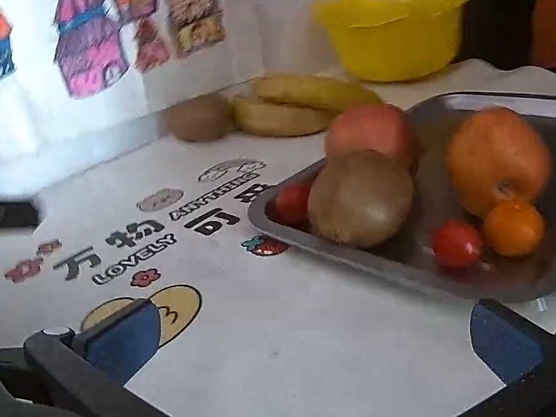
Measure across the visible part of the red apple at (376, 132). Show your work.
Actual span ≈ 5.8 cm
Opposite edges: (330, 126), (412, 138)
Span in pixels = √((412 - 330)² + (138 - 126)²) = 83 px
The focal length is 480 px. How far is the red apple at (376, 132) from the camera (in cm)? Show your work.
Depth = focal length × actual span / span in pixels = 480 × 5.8 / 83 = 33.5 cm
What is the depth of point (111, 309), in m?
0.253
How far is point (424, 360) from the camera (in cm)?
19.7
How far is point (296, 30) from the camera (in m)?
0.661
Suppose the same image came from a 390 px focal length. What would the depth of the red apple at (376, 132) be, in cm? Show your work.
Depth = focal length × actual span / span in pixels = 390 × 5.8 / 83 = 27.3 cm
